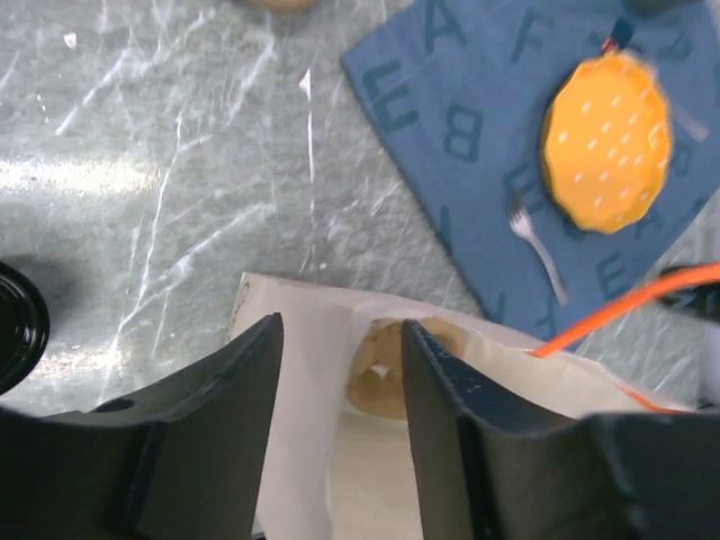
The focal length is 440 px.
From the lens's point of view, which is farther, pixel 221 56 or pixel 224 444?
pixel 221 56

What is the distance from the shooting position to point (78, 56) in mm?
320

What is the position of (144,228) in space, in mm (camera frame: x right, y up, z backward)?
(-171, 35, -351)

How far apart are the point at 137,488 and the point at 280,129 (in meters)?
0.361

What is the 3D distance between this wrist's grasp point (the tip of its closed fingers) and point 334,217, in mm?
269

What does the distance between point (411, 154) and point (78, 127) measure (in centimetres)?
27.6

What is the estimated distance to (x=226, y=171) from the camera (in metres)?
0.369

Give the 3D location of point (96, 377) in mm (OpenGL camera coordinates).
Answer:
(-211, -84, -350)

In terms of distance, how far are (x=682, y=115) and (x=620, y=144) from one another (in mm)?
127

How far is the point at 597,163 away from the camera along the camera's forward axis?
0.510m

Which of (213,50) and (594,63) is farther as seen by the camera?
(594,63)

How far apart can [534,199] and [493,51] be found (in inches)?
6.37

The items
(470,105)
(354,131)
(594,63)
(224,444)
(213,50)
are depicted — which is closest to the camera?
(224,444)

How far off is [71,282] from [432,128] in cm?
34.0

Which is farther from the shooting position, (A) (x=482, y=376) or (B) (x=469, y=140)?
(B) (x=469, y=140)

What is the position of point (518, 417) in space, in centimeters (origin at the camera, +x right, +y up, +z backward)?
(2.6, -2.3, -7.1)

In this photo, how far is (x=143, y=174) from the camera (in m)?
0.346

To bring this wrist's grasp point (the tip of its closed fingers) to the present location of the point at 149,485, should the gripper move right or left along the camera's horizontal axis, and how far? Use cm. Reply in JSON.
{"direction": "left", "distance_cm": 2.2}

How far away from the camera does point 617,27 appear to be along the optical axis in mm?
495

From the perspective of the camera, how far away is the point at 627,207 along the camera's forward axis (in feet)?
1.749

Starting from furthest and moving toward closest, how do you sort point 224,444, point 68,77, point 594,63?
point 594,63, point 68,77, point 224,444

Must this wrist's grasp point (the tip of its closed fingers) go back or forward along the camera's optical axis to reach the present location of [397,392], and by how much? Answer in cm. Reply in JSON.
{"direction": "forward", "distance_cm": 4.1}

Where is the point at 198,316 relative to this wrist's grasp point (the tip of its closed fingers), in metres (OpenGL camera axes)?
(-0.131, -0.020, -0.225)

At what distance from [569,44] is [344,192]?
308 millimetres

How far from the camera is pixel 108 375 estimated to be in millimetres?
354

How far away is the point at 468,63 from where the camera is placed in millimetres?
435

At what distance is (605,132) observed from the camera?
0.508 m
